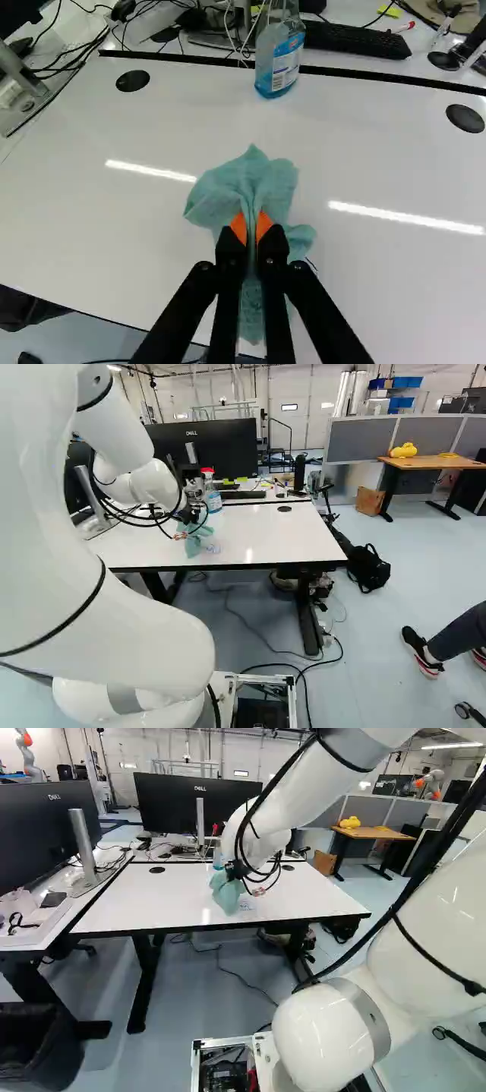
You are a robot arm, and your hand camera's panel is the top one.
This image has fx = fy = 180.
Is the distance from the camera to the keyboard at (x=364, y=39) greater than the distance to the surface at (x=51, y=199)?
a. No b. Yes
b. Yes
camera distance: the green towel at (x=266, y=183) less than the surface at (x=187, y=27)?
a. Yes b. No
a. Yes
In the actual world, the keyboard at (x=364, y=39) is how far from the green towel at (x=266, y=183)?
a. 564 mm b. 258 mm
a. 564 mm
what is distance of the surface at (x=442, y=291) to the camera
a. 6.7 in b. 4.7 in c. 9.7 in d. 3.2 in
c. 9.7 in
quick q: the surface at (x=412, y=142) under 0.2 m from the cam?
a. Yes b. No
b. No
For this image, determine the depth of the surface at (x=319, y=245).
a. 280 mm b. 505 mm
a. 280 mm
